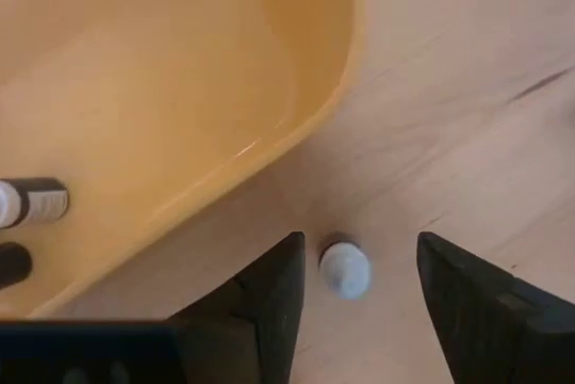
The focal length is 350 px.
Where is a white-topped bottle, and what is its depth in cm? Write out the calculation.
Location: (22, 202)
Opposite edges: (24, 179), (26, 225)
Apparent size = sqrt((26 - 24)^2 + (225 - 179)^2) = 46 px
Physical size ≈ 1.7 cm
Depth = focal length * physical size / apparent size = 350 * 1.7 / 46 = 12.9 cm
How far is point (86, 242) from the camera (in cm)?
14.7
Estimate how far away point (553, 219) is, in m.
0.153
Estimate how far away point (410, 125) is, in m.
0.149
